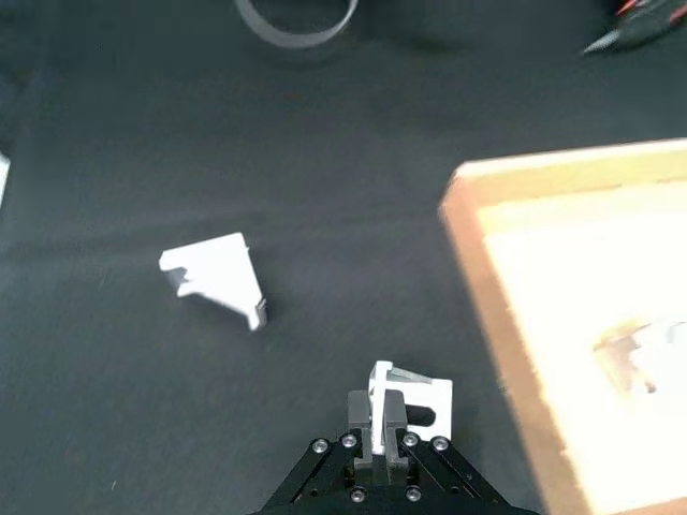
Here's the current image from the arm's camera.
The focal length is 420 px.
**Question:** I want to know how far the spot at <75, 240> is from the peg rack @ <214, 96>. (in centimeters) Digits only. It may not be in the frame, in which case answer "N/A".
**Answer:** N/A

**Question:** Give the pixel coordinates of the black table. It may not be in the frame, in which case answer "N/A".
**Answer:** <162, 140>

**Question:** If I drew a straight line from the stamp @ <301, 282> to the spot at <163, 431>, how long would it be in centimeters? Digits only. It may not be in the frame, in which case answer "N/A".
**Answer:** N/A

